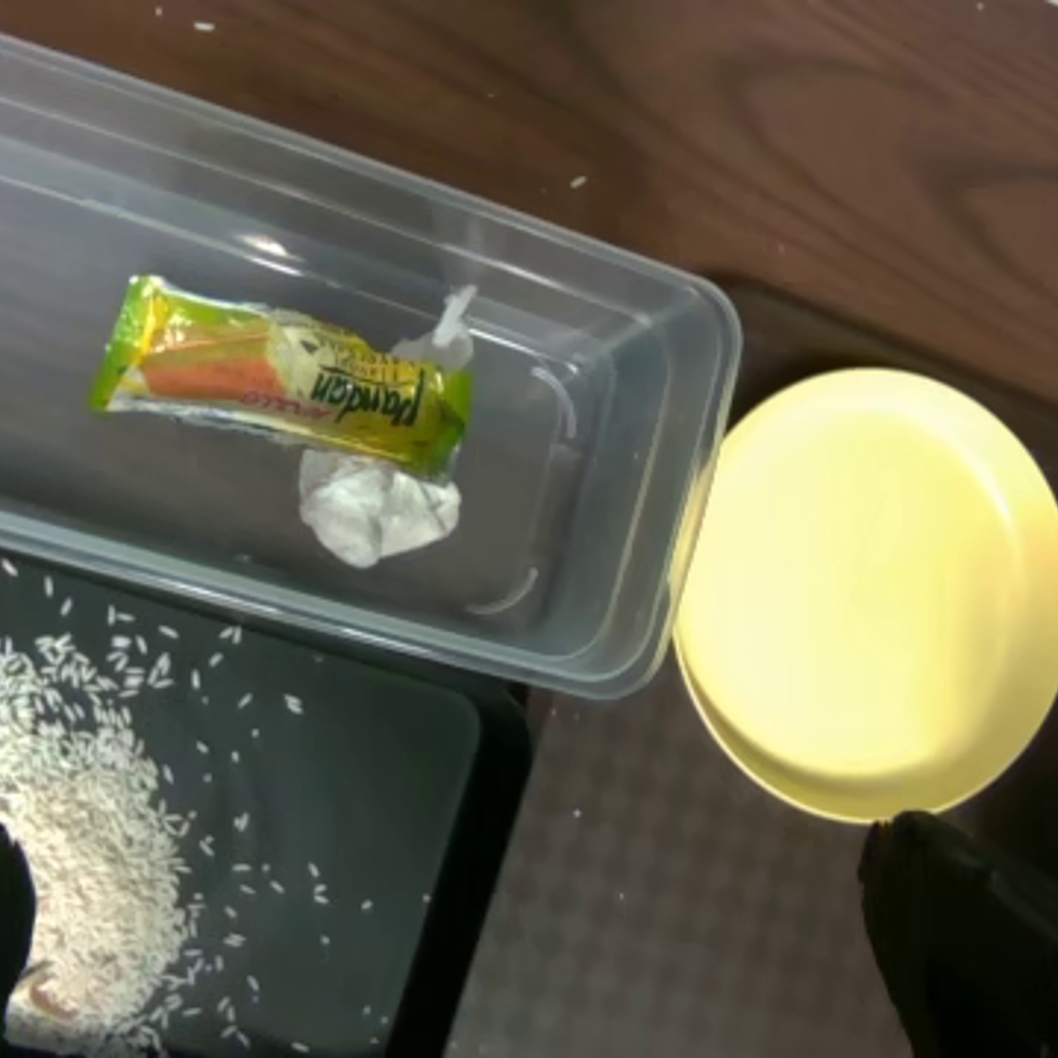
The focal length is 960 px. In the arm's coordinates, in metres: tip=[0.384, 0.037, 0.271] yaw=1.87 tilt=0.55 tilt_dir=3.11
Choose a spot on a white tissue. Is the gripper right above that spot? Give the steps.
White tissue: pixel (377, 512)
Going straight down, the gripper lands at: (289, 662)
Gap right in the image ≈ 0.029 m
Gap up in the image ≈ 0.056 m
Image right, in the arm's axes = (cos(yaw), sin(yaw)) = (cos(1.87), sin(1.87)) = (-0.295, 0.956)
Image up, in the arm's axes = (-sin(yaw), cos(yaw)) = (-0.956, -0.295)
Move = gap right × image right + gap up × image up = 0.029 × (-0.295, 0.956) + 0.056 × (-0.956, -0.295) = (-0.062, 0.011) m
New position = tip + move = (0.384, 0.037) + (-0.062, 0.011) = (0.322, 0.048) m
Length of the move = √((-0.062)² + 0.011²) = 0.063 m
Lined up (within 0.02 m)? 0.063 ≥ 0.02, so no
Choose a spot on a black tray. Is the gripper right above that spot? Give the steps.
Black tray: pixel (404, 841)
Going straight down, the gripper lands at: (289, 662)
Gap right in the image ≈ 0.046 m
Gap up in the image ≈ -0.070 m
Image right, in the arm's axes = (cos(yaw), sin(yaw)) = (cos(1.87), sin(1.87)) = (-0.295, 0.956)
Image up, in the arm's axes = (-sin(yaw), cos(yaw)) = (-0.956, -0.295)
Move = gap right × image right + gap up × image up = 0.046 × (-0.295, 0.956) + (-0.070) × (-0.956, -0.295) = (0.053, 0.065) m
New position = tip + move = (0.384, 0.037) + (0.053, 0.065) = (0.437, 0.102) m
Length of the move = √(0.053² + 0.065²) = 0.084 m
Lined up (within 0.02 m)? 0.084 ≥ 0.02, so no
